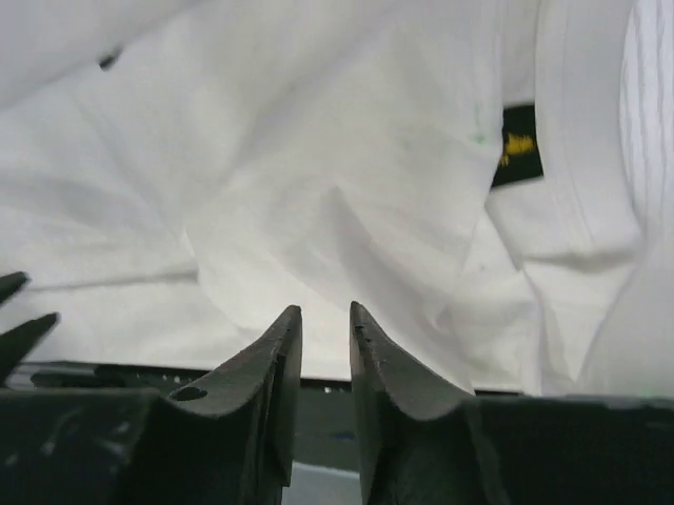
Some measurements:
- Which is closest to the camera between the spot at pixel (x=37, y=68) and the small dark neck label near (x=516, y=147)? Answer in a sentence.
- The small dark neck label near (x=516, y=147) is the nearer one.
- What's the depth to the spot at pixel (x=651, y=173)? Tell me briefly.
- Close to 178 mm.
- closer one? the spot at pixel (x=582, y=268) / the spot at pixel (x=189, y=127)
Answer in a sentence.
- The spot at pixel (x=582, y=268) is closer.
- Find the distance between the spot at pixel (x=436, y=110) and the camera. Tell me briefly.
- About 195 mm.
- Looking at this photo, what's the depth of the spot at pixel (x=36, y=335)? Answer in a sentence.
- That's 244 mm.
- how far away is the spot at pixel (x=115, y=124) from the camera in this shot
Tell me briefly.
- About 268 mm from the camera.
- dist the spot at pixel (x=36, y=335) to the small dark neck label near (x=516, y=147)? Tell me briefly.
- Somewhere around 286 mm.
